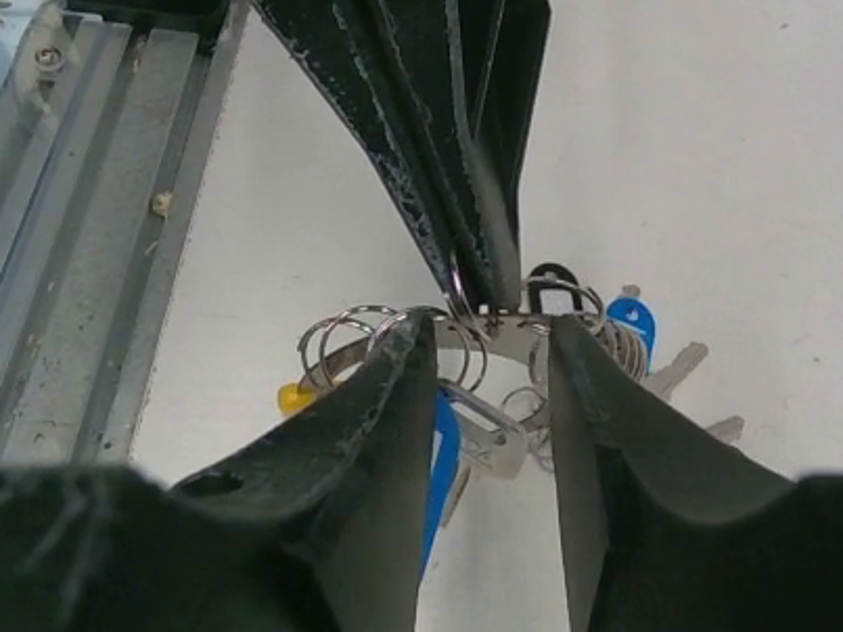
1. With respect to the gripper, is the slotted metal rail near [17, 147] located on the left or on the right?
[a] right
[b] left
b
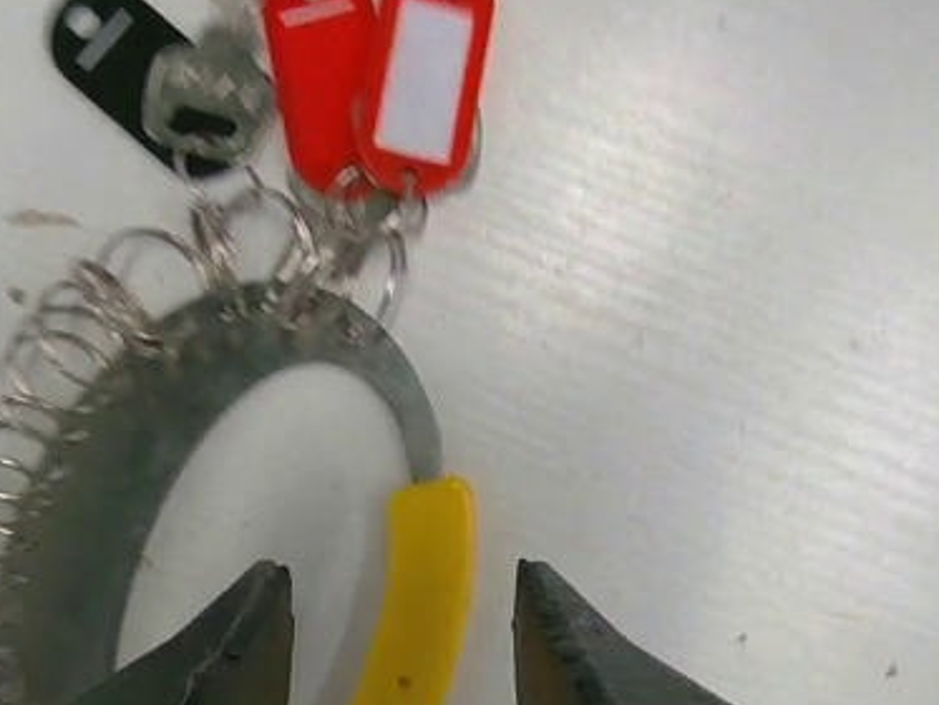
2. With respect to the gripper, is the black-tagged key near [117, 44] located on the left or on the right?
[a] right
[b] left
b
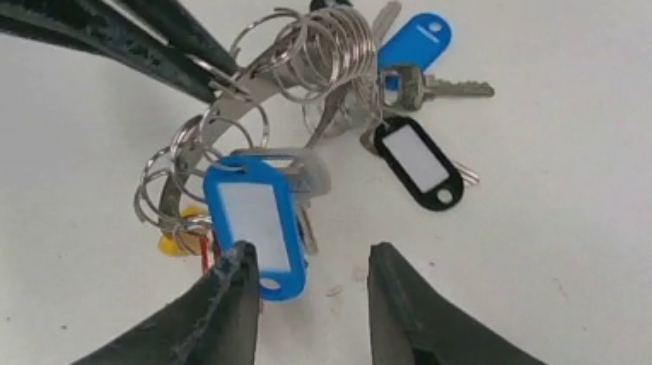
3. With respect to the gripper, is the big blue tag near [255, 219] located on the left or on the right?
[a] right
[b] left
b
